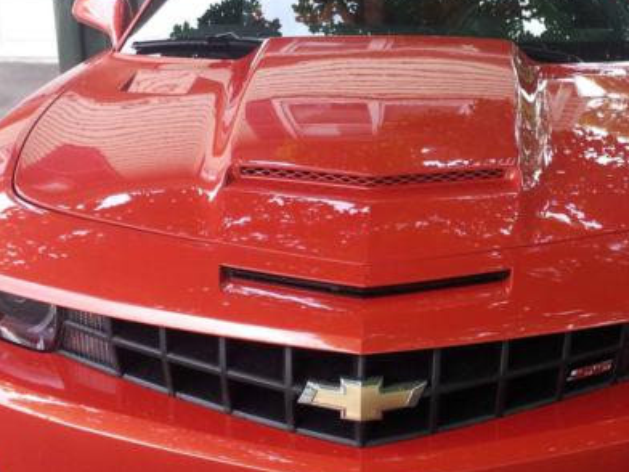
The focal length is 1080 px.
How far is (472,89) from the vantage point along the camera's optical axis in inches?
105

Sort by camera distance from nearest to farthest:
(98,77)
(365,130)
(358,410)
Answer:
(358,410), (365,130), (98,77)

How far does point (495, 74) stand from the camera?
2770 mm

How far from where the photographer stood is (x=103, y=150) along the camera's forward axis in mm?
2573

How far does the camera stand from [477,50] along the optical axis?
9.79 ft

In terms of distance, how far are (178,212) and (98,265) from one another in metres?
0.20

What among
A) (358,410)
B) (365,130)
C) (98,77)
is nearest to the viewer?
(358,410)

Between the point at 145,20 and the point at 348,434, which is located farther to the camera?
the point at 145,20

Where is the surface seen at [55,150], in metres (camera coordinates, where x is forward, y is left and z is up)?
(2.62, 0.62, 0.21)

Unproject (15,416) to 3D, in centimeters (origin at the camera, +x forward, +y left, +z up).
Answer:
(216, 57, -34)

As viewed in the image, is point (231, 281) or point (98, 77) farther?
point (98, 77)

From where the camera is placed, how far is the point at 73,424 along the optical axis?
6.92 ft

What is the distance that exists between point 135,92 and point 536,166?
119 centimetres

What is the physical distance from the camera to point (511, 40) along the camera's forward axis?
324 centimetres

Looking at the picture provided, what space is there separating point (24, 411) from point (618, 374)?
1153 millimetres

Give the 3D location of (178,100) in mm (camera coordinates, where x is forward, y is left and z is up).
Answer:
(2843, 354, 357)

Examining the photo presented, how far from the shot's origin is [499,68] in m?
2.83

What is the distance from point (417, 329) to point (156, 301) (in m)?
0.50

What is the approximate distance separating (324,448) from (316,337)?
214 mm

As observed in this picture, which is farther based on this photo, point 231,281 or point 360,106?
point 360,106

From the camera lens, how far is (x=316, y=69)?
2.82 m

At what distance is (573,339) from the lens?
2064mm

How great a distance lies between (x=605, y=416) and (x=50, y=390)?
3.51 feet
